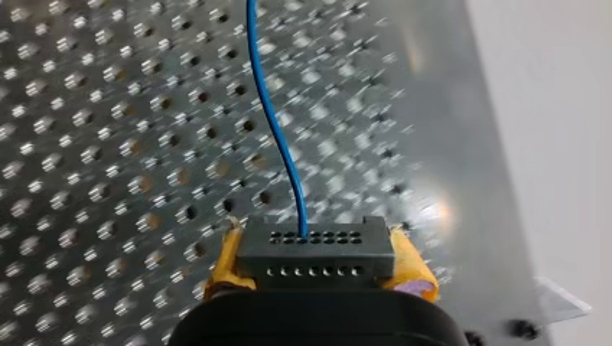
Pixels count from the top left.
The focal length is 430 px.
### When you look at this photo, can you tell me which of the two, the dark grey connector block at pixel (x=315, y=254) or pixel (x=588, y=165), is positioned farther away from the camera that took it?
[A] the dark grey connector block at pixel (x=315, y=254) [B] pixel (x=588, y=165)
[B] pixel (x=588, y=165)

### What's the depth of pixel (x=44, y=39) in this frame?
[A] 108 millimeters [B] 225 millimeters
[B] 225 millimeters

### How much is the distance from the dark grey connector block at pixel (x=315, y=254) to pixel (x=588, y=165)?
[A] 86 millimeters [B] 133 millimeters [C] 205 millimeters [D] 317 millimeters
[C] 205 millimeters

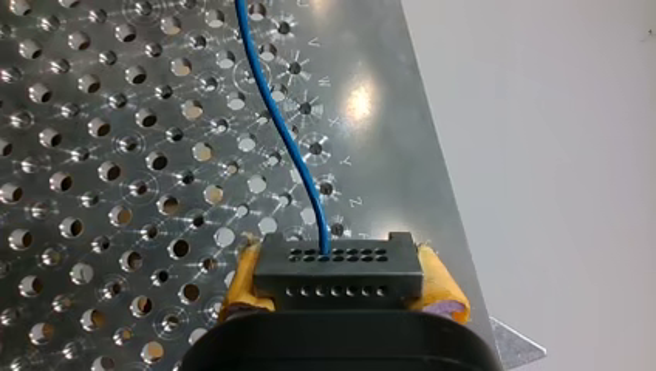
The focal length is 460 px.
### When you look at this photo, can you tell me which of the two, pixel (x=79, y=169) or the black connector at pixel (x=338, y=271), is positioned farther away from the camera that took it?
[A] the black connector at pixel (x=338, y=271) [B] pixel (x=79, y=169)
[B] pixel (x=79, y=169)

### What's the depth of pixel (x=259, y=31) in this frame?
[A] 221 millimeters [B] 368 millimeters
[A] 221 millimeters

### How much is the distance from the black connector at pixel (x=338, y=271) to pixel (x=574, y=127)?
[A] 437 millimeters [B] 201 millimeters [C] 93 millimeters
[B] 201 millimeters

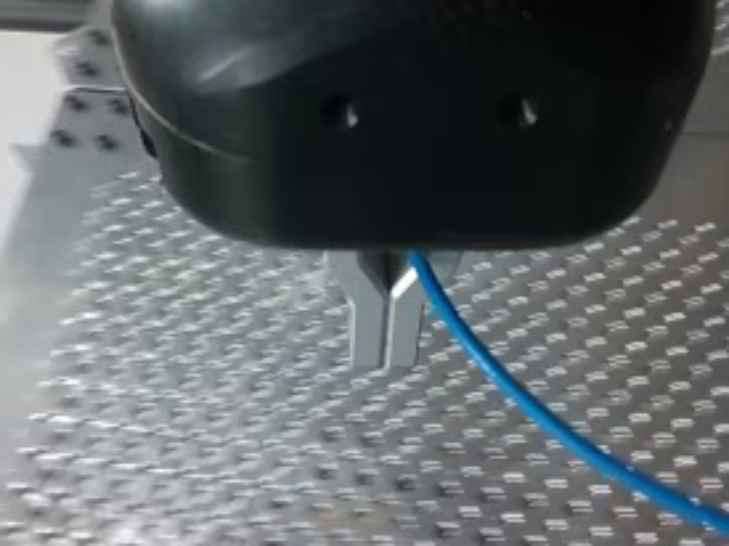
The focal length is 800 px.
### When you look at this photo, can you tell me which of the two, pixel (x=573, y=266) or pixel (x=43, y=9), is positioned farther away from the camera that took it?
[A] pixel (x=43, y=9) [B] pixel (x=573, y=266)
[A] pixel (x=43, y=9)

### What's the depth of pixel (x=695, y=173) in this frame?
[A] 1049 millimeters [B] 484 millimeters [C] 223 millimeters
[B] 484 millimeters

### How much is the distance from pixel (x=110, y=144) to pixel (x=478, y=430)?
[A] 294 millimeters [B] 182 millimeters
[A] 294 millimeters

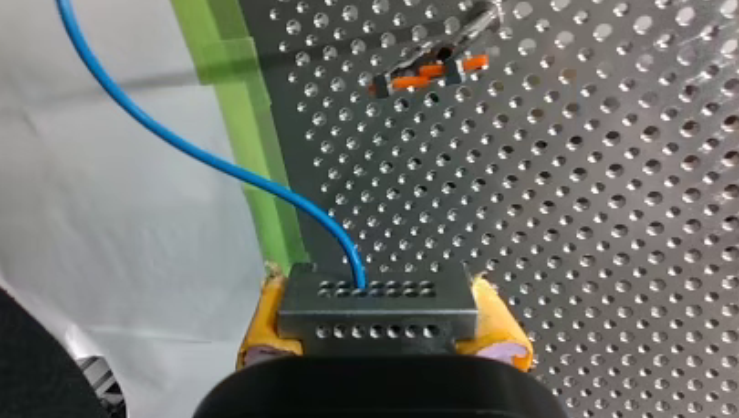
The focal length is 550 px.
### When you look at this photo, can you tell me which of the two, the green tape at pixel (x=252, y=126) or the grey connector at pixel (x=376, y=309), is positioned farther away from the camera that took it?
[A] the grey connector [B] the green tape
[B] the green tape

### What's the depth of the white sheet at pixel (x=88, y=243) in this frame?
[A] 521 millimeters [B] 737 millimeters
[A] 521 millimeters

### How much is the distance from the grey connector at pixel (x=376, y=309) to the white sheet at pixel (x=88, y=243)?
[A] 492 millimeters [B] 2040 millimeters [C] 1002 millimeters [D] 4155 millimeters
[A] 492 millimeters

